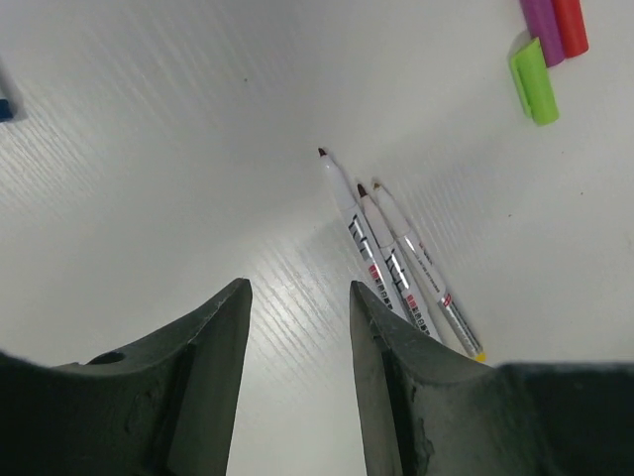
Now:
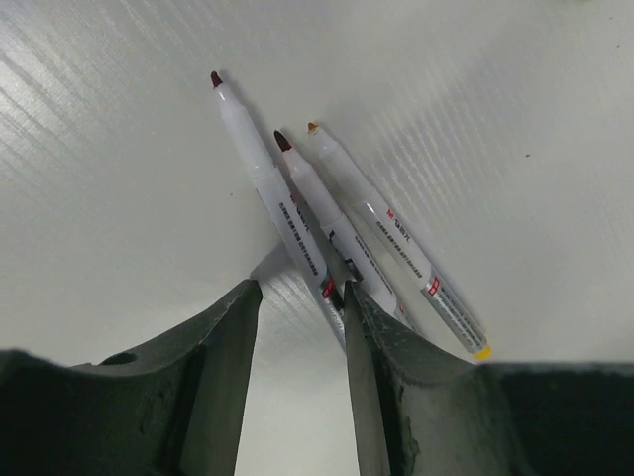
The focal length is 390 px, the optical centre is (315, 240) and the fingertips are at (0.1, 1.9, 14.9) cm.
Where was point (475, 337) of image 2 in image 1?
[474, 343]
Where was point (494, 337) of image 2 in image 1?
[488, 346]
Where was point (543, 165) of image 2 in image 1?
[520, 223]
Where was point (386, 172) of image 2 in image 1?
[418, 218]
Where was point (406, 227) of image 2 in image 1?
[430, 256]
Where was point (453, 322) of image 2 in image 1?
[459, 329]
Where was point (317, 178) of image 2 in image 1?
[381, 216]
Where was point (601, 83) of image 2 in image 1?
[554, 174]
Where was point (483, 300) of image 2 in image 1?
[480, 316]
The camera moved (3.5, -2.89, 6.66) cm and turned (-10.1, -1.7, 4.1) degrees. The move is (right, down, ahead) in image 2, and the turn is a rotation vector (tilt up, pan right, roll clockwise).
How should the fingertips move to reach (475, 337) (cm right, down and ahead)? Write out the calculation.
Same point in image 1: (474, 343)
Lens distortion: small
With the camera's turn undone = (474, 343) rotated by (10.1, 1.7, -4.1) degrees = (487, 261)
Shift in y = 261 − 337 = -76 px
Pixels from centre = 261 − 240 = 21 px
Depth = (focal length × move down − pixels from centre × move ahead) ÷ shift = (390 × (-2.89) − 21 × 6.66) ÷ (-76) = (-1127.1 − 139.86) ÷ (-76) = -1266.96 ÷ (-76) = 16.7 cm
Right of the camera = (x − centre x) × depth ÷ focal length = (475 − 315) × 16.7 ÷ 390 = 6.9 cm
Down from the camera = (y − centre y) × depth ÷ focal length = (337 − 240) × 16.7 ÷ 390 = 4.2 cm
From the fingertips = (right, down, depth) − fingertips = (6.9, 4.2, 16.7) − (0.1, 1.9, 14.9) = (6.8, 2.3, 1.8) cm
Would closing now pinch that exact spot? no
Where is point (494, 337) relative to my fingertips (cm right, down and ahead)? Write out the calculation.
Same point in image 1: (488, 346)
Lens distortion: small
With the camera's turn undone = (488, 346) rotated by (10.1, 1.7, -4.1) degrees = (501, 263)
Shift in y = 263 − 337 = -74 px
Pixels from centre = 263 − 240 = 23 px
Depth = (focal length × move down − pixels from centre × move ahead) ÷ shift = (390 × (-2.89) − 23 × 6.66) ÷ (-74) = (-1127.1 − 153.18) ÷ (-74) = -1280.28 ÷ (-74) = 17.3 cm
Right of the camera = (x − centre x) × depth ÷ focal length = (494 − 315) × 17.3 ÷ 390 = 7.9 cm
Down from the camera = (y − centre y) × depth ÷ focal length = (337 − 240) × 17.3 ÷ 390 = 4.3 cm
From the fingertips = (right, down, depth) − fingertips = (7.9, 4.3, 17.3) − (0.1, 1.9, 14.9) = (7.8, 2.4, 2.4) cm
Would closing now pinch that exact spot? no
